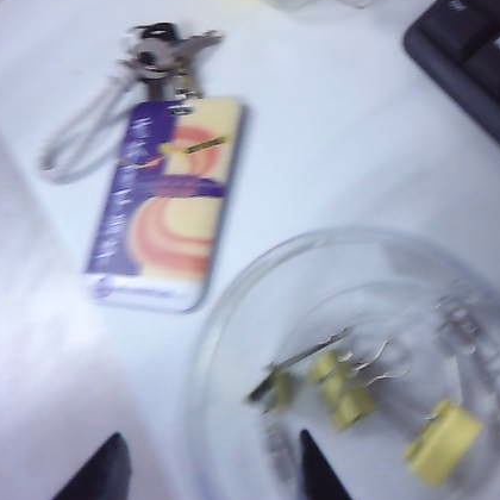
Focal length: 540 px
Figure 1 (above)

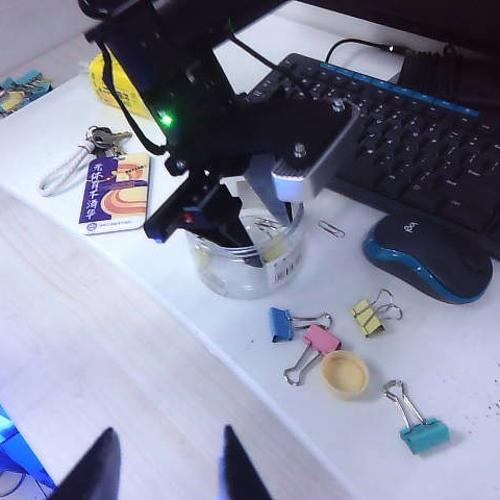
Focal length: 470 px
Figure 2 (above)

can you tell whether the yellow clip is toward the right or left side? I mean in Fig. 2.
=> Right
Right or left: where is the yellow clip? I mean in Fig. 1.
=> Right
